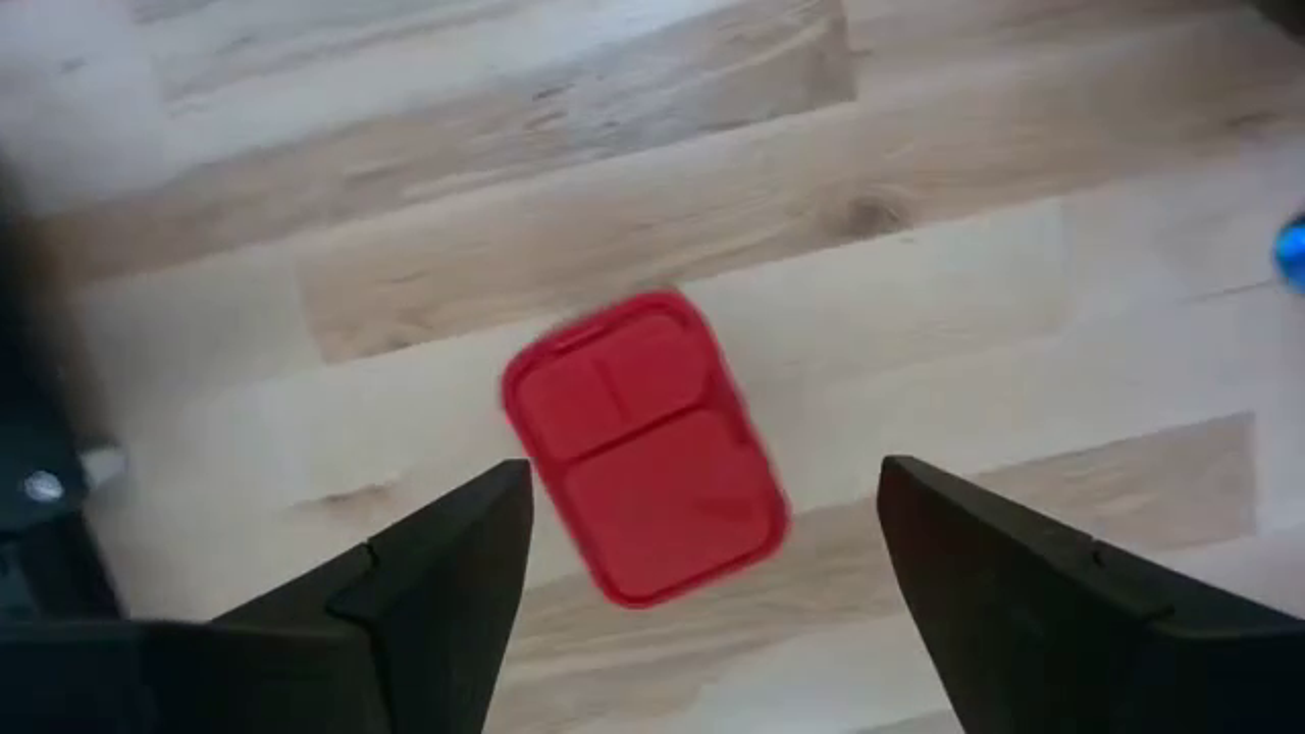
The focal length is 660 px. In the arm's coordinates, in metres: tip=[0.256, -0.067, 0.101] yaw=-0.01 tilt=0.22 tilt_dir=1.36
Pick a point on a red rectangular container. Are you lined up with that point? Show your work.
Red rectangular container: at (647, 447)
Spot straight below the gripper: (697, 440)
Offset right in the picture ≈ -0.010 m
Offset up in the picture ≈ -0.002 m
Picture right, in the arm's axes = (cos(yaw), sin(yaw)) = (cos(-0.01), sin(-0.01)) = (1.000, -0.010)
Picture up, in the arm's axes = (-sin(yaw), cos(yaw)) = (0.010, 1.000)
Move = offset right · picture right + offset up · picture up = -0.010 · (1.000, -0.010) + (-0.002) · (0.010, 1.000) = (-0.010, -0.002) m
Target = tip + move = (0.256, -0.067) + (-0.010, -0.002) = (0.246, -0.069) m
Distance to move = √((-0.010)² + (-0.002)²) = 0.010 m
Lined up (within 0.02 m)? 0.010 < 0.02, so yes
